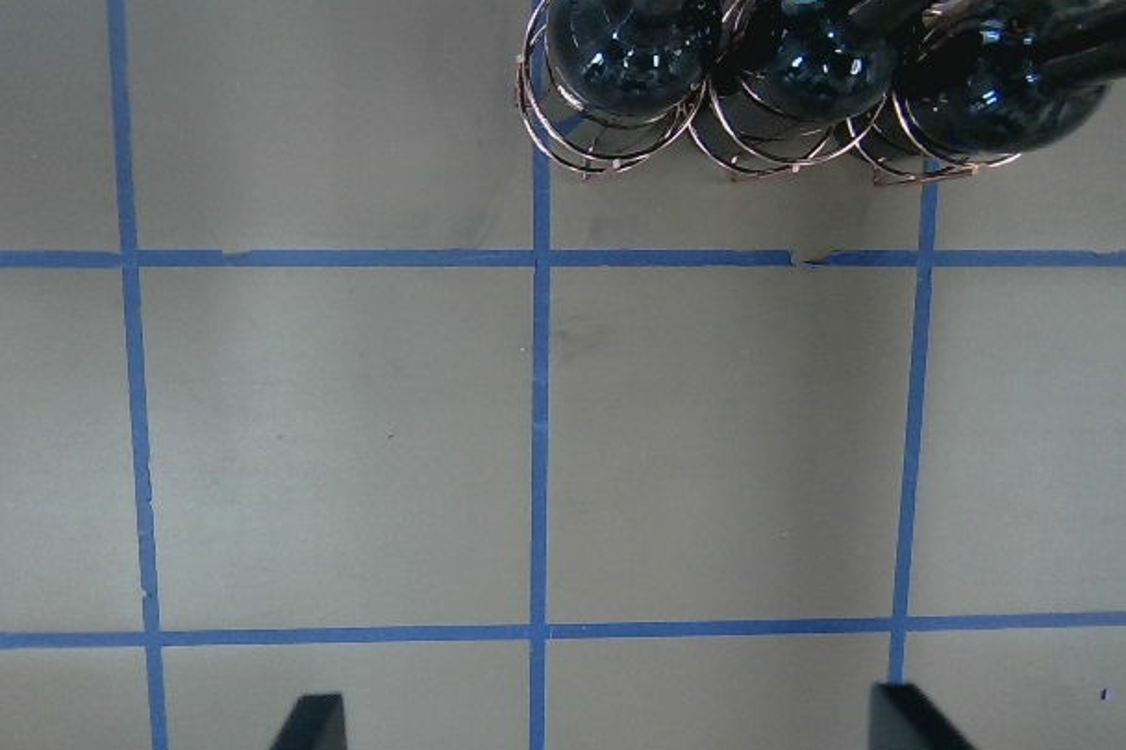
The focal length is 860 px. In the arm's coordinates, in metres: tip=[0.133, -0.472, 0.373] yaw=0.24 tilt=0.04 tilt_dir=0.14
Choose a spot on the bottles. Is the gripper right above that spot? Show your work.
Bottles: at (812, 49)
Where the gripper would land: (537, 428)
Error right in the picture ≈ 0.108 m
Error up in the picture ≈ 0.175 m
Picture right, in the arm's axes = (cos(yaw), sin(yaw)) = (cos(0.24), sin(0.24)) = (0.971, 0.238)
Picture up, in the arm's axes = (-sin(yaw), cos(yaw)) = (-0.238, 0.971)
Move = error right · picture right + error up · picture up = 0.108 · (0.971, 0.238) + 0.175 · (-0.238, 0.971) = (0.063, 0.196) m
Target = tip + move = (0.133, -0.472) + (0.063, 0.196) = (0.196, -0.276) m
Length of the move = √(0.063² + 0.196²) = 0.206 m
Lined up (within 0.02 m)? 0.206 ≥ 0.02, so no
